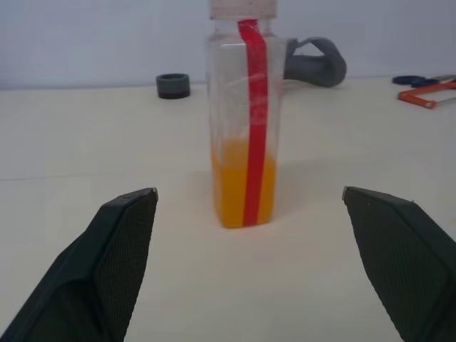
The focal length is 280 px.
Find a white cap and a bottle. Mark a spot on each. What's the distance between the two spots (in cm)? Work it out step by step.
White cap: pixel (251, 11), depth ≈ 16.3 cm
Bottle: pixel (246, 58), depth ≈ 17.0 cm
Offset in the image plane ≈ 2.5 cm
Depth offset = 17.0 - 16.3 = 0.7 cm
Straight-line distance = sqrt(offset in the image plane^2 + depth offset^2) = sqrt(2.5^2 + 0.7^2) = 2.6 cm
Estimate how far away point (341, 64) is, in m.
0.510
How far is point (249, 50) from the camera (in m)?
0.168
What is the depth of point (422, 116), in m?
0.428
